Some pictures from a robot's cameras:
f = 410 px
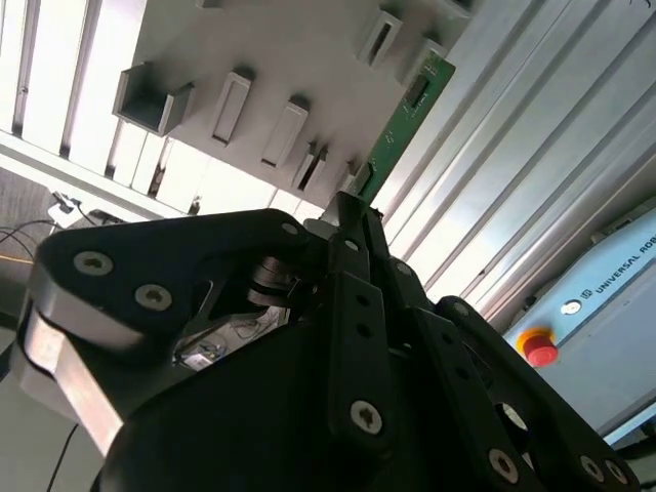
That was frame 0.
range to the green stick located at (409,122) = 16 centimetres.
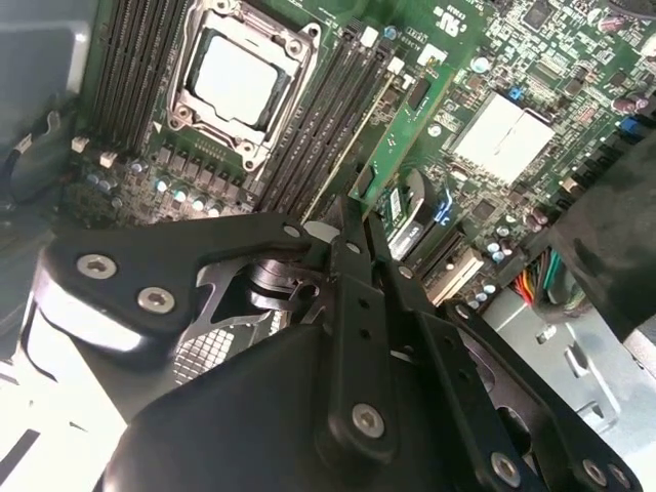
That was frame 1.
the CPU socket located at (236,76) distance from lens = 24 centimetres.
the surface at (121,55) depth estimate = 25 centimetres.
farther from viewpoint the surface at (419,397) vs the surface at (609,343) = The surface at (609,343).
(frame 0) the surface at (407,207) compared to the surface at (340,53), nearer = The surface at (340,53).
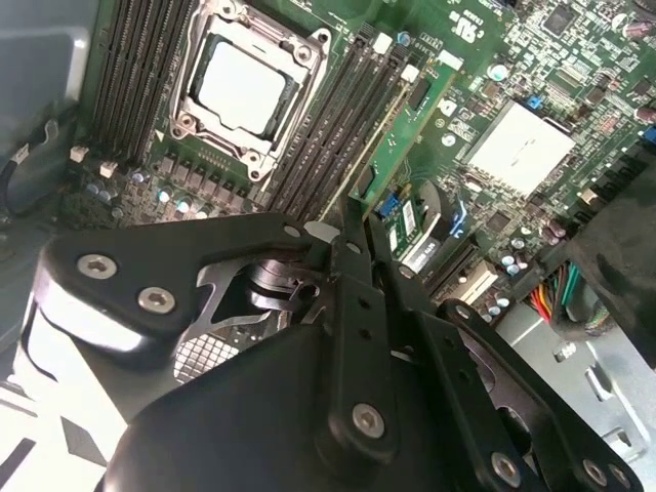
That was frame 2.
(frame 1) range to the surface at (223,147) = 27 centimetres.
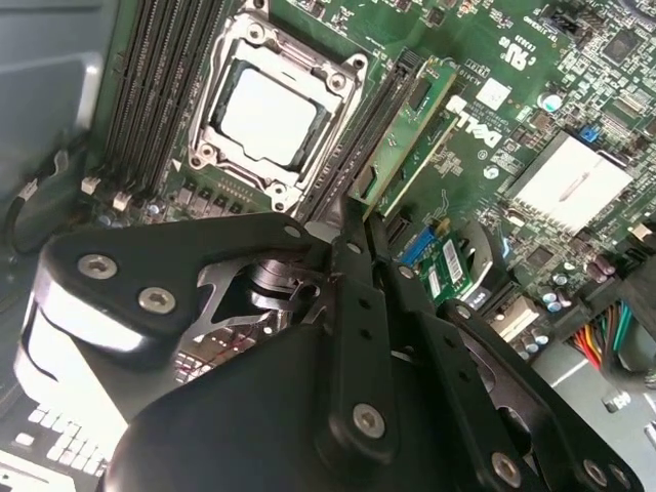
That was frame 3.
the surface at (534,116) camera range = 21 centimetres.
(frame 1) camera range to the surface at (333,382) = 7 centimetres.
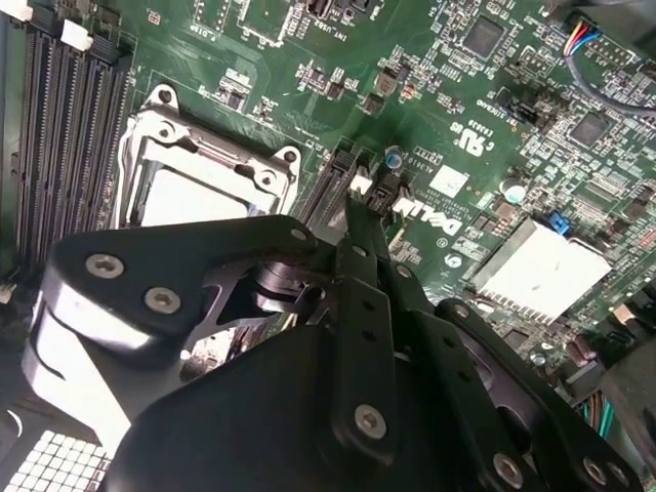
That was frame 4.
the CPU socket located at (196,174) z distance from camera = 18 centimetres.
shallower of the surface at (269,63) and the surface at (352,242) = The surface at (352,242).
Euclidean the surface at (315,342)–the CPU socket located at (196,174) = 12 centimetres.
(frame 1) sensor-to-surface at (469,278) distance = 29 centimetres.
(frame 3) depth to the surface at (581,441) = 9 centimetres.
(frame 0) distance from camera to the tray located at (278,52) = 30 centimetres.
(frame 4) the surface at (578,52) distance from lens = 15 centimetres.
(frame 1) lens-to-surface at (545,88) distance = 23 centimetres.
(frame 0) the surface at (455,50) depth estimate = 30 centimetres.
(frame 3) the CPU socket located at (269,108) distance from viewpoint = 21 centimetres.
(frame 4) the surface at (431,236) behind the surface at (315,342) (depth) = 11 centimetres.
